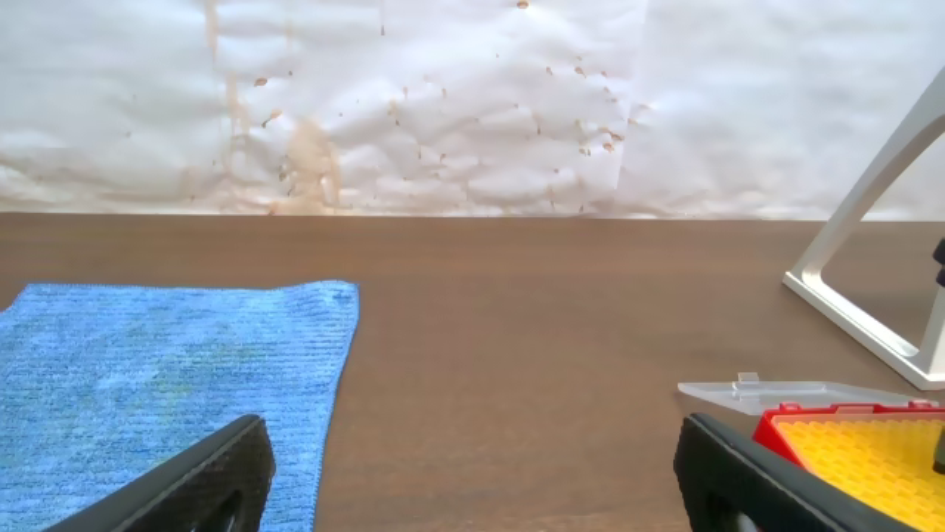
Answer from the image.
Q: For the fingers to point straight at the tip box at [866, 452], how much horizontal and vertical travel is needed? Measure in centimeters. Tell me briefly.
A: Slide 19.5cm to the right and 11.5cm down.
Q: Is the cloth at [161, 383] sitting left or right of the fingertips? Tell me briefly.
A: Looks like left.
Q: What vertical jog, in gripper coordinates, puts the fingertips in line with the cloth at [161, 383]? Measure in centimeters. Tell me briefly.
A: Go 15.0cm down.
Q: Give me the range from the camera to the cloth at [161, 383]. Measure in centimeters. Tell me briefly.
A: Approximately 33.7cm.
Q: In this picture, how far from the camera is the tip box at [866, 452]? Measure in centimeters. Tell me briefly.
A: Somewhere near 23.8cm.
